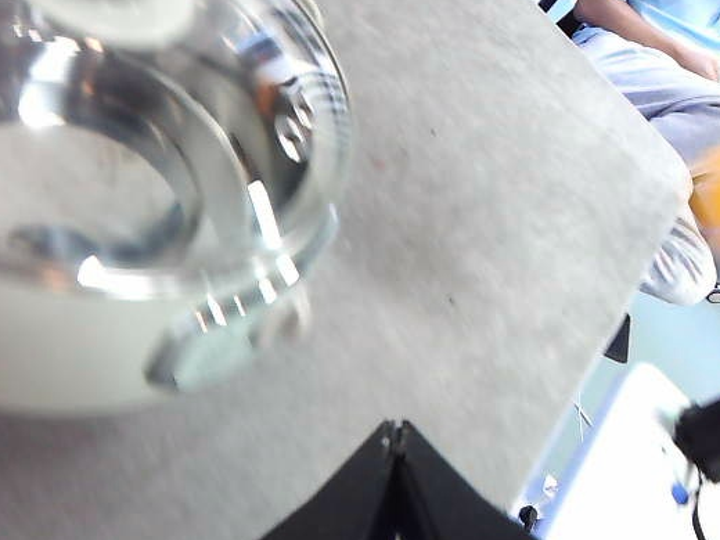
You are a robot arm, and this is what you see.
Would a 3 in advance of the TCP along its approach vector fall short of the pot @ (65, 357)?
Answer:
Yes
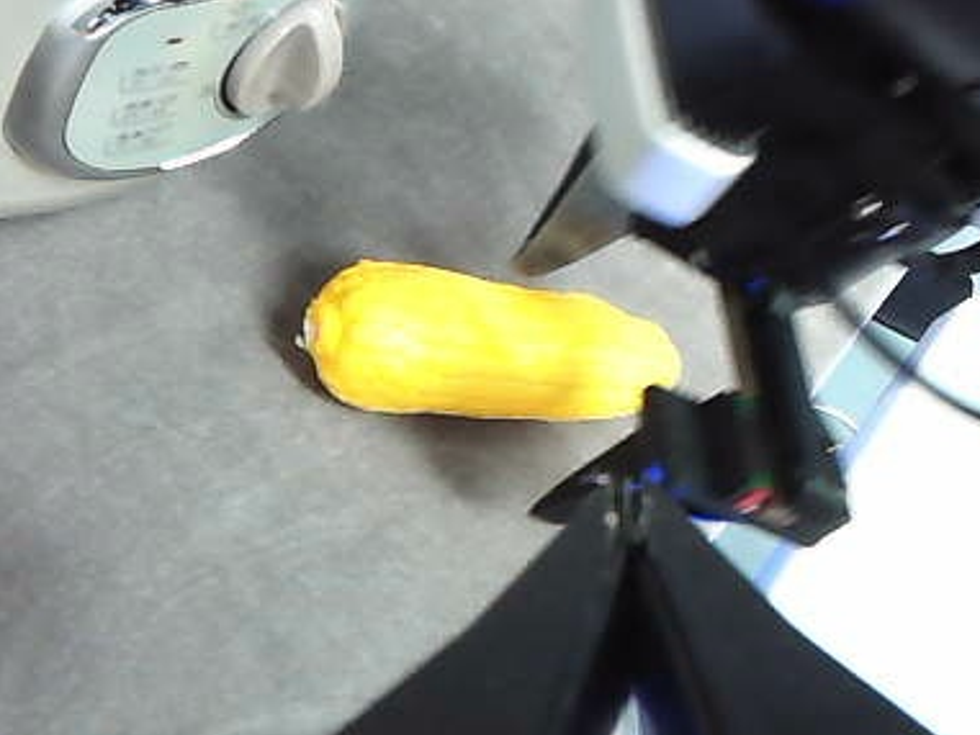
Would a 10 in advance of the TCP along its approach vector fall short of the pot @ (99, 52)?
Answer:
No
